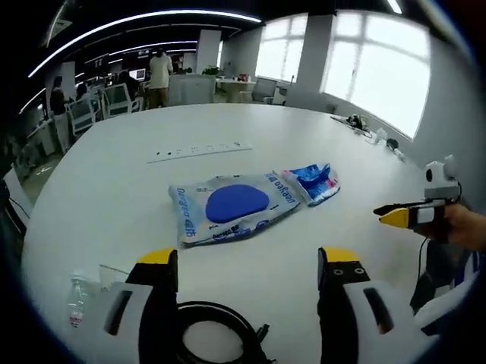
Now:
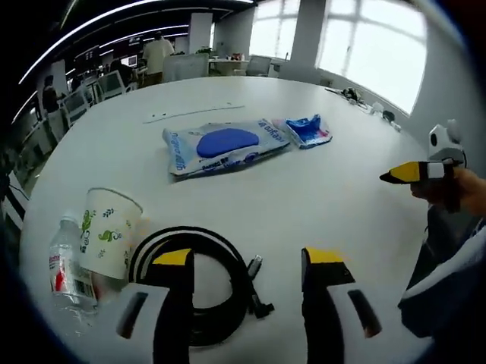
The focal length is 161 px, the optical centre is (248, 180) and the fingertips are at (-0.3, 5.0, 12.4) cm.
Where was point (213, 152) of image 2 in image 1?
[223, 217]
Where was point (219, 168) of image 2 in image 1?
[229, 237]
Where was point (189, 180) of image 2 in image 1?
[199, 247]
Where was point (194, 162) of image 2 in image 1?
[204, 228]
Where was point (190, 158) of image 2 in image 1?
[199, 221]
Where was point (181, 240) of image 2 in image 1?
[194, 311]
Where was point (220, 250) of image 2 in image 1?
[232, 320]
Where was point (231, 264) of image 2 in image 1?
[242, 331]
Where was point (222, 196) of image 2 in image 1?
[232, 267]
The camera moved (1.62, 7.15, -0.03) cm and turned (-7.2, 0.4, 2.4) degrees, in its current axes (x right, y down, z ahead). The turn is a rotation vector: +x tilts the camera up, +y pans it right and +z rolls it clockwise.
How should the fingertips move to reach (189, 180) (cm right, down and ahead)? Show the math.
In image 1: (199, 247)
Lens distortion: too large to triangulate
Estimated depth ≈ 21.5 cm
Right of the camera ≈ -8.2 cm
Down from the camera ≈ -0.1 cm
From the fingertips = (right, down, depth) − fingertips = (-8.2, -0.1, 21.5) − (-0.3, 5.0, 12.4) = (-7.9, -5.1, 9.1) cm
Between the fingers? no
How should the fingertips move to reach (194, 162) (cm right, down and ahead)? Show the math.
In image 1: (204, 228)
Lens distortion: too large to triangulate
Estimated depth ≈ 22.7 cm
Right of the camera ≈ -7.9 cm
Down from the camera ≈ -2.6 cm
From the fingertips = (right, down, depth) − fingertips = (-7.9, -2.6, 22.7) − (-0.3, 5.0, 12.4) = (-7.6, -7.6, 10.3) cm
Between the fingers? no
